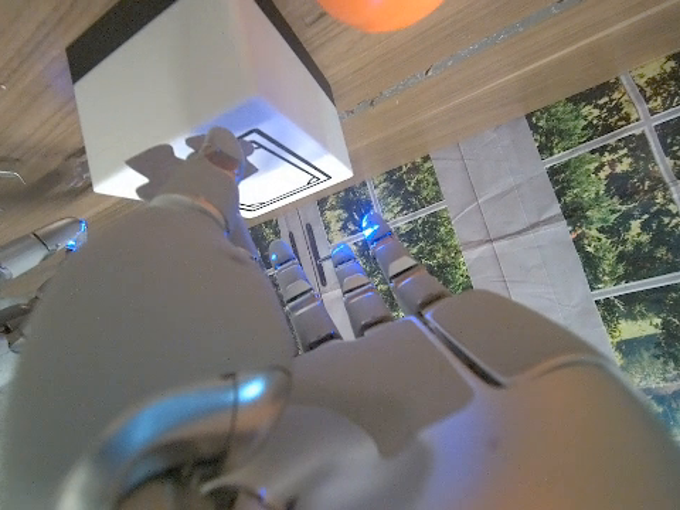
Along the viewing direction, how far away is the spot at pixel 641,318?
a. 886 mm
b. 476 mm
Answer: b
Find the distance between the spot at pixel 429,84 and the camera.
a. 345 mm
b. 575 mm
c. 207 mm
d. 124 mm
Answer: a
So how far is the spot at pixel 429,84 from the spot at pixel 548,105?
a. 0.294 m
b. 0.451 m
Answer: a
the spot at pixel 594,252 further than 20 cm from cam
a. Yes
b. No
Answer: a
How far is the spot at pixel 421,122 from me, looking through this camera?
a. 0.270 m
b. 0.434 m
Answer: b
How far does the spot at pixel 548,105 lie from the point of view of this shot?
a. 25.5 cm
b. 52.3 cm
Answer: b
